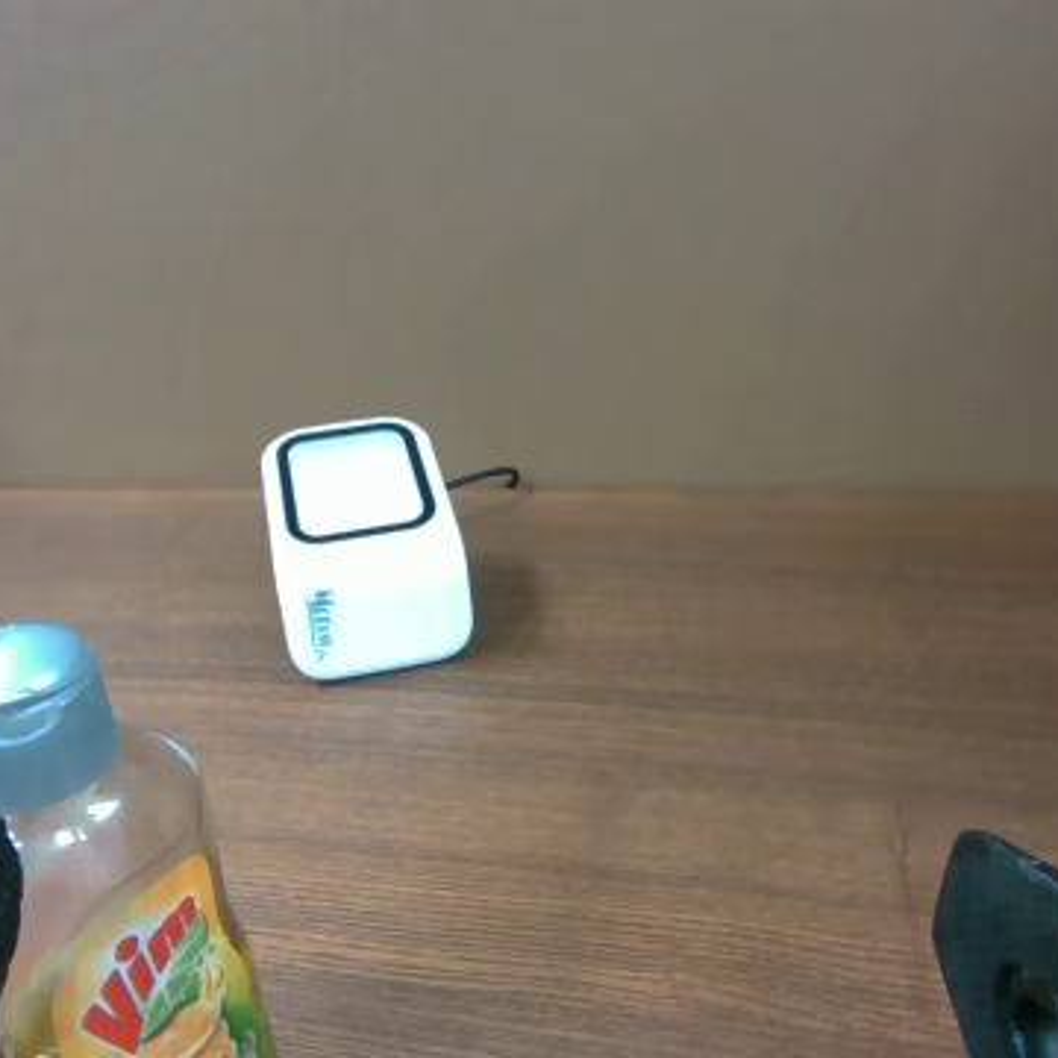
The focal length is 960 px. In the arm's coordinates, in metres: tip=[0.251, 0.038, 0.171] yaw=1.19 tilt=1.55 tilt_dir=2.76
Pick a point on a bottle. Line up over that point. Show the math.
Bottle: pixel (130, 983)
Spot straight below the gripper: below the image
Error right in the image ≈ -0.076 m
Error up in the image ≈ 0.061 m
Image right, in the arm's axes = (cos(yaw), sin(yaw)) = (cos(1.19), sin(1.19)) = (0.372, 0.928)
Image up, in the arm's axes = (-sin(yaw), cos(yaw)) = (-0.928, 0.372)
Move = error right × image right + error up × image up = -0.076 × (0.372, 0.928) + 0.061 × (-0.928, 0.372) = (-0.085, -0.048) m
Goal = tip + move = (0.251, 0.038) + (-0.085, -0.048) = (0.166, -0.010) m
Length of the move = √((-0.085)² + (-0.048)²) = 0.098 m
Lined up before the move (within 0.02 m)? 0.098 ≥ 0.02, so no
